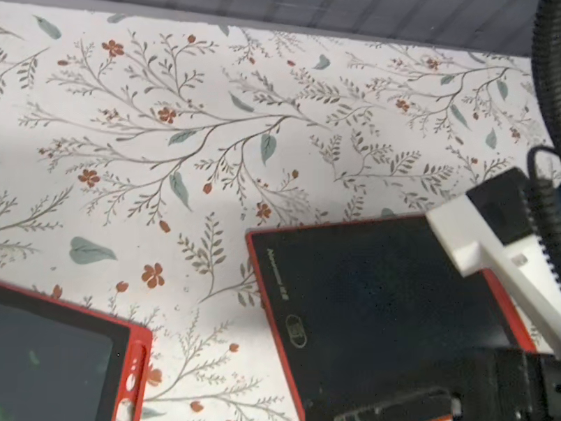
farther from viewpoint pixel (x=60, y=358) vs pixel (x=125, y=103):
pixel (x=125, y=103)
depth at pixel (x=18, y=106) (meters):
0.307
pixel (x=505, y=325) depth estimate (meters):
0.443
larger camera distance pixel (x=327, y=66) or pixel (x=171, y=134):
pixel (x=327, y=66)
